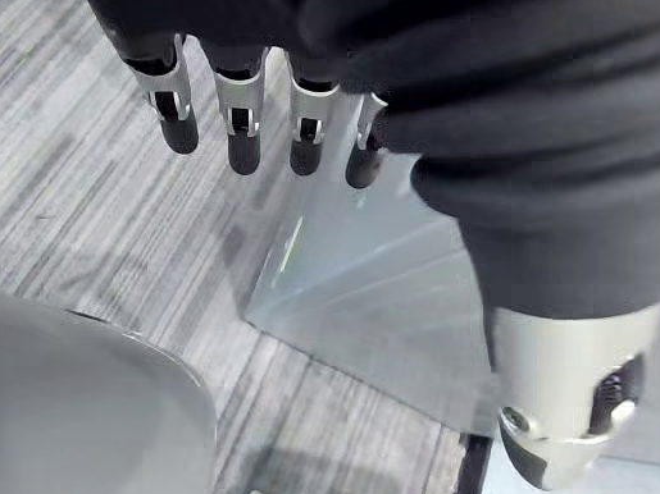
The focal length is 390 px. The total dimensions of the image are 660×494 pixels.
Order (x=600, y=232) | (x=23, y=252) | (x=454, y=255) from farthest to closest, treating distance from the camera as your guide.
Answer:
(x=23, y=252) > (x=454, y=255) > (x=600, y=232)

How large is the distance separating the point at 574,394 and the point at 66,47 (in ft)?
2.620

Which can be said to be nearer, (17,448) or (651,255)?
(651,255)

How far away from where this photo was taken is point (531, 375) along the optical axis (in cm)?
13.9

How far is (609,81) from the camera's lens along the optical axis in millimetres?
46

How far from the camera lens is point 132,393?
13.8 centimetres

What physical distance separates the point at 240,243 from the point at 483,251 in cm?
58.8

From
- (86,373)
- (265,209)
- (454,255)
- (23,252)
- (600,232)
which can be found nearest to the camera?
(600,232)

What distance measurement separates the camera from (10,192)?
1.741ft

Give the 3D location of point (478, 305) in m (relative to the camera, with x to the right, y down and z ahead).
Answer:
(0.117, 0.047, 0.309)

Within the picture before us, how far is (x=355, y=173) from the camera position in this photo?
0.138 meters

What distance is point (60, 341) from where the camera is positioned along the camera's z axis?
12.9cm

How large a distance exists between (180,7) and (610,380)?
0.164 meters

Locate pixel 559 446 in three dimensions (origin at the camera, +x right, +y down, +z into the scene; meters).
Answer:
(0.104, 0.091, 0.175)

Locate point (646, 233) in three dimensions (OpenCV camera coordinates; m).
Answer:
(0.050, -0.002, 0.064)

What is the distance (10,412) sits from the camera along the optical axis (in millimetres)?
98

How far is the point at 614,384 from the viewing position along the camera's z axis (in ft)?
0.450

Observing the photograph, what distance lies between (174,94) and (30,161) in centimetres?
57.1

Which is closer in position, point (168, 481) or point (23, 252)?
point (168, 481)

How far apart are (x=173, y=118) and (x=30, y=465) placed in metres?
0.116

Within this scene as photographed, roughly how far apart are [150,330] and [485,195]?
569 mm

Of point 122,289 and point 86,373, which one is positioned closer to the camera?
point 86,373

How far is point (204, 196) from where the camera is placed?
64.6 cm
